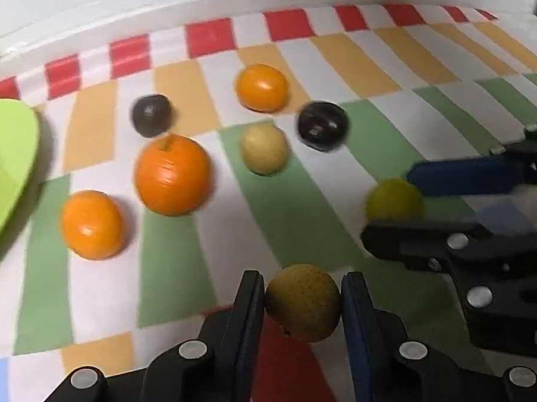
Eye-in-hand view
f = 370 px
If a line-scan sensor read this frame column by column starting from the left edge, which would it capture first, the green fruit at (393, 200) or the yellow-green fruit at (304, 301)?
The yellow-green fruit
Which side of the green fruit at (393, 200), right or left from the camera's view, is nearer to the yellow-green fruit at (304, 301) for a hand to reach in?
Left
Which side of the photo, bottom or top, should a crop start from so that the green fruit at (393, 200) disappears before the yellow-green fruit at (304, 301)?
Top
